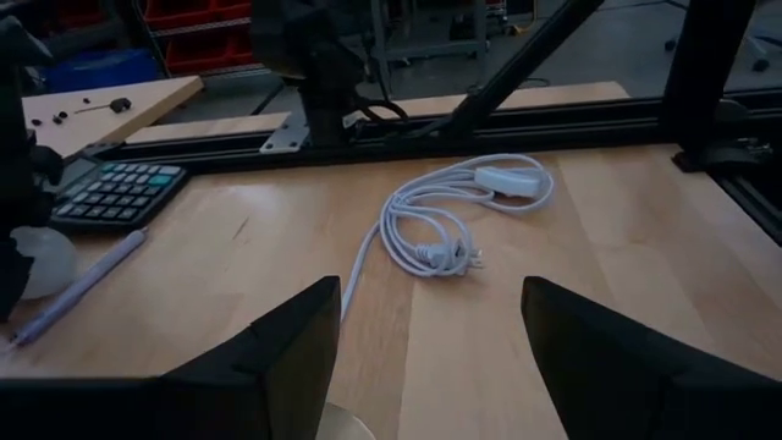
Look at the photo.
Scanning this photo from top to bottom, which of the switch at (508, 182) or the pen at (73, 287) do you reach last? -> the pen
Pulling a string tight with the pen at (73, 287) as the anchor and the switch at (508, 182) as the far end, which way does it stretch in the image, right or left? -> right
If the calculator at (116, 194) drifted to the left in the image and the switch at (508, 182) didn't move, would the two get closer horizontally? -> no
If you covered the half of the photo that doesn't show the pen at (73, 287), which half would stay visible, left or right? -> left
